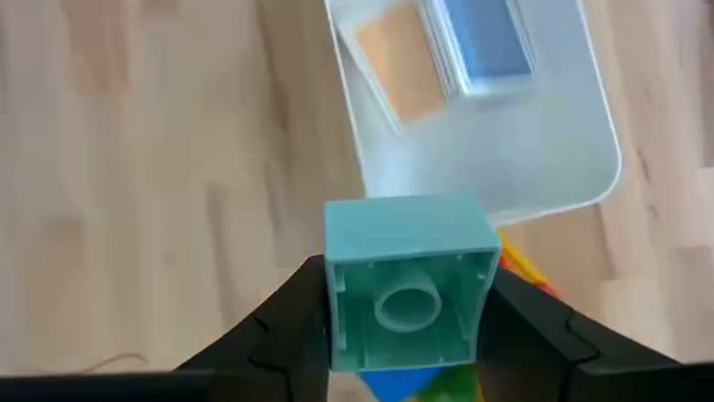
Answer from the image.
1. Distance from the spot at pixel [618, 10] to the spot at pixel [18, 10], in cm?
44.0 centimeters
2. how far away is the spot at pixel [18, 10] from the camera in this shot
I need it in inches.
12.9 inches
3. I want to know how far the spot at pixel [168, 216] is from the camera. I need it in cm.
31.8 centimeters
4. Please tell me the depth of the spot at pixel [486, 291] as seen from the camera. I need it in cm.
8.5 centimeters
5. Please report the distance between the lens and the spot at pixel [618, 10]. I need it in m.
0.325 meters
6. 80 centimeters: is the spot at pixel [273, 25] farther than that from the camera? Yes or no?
no
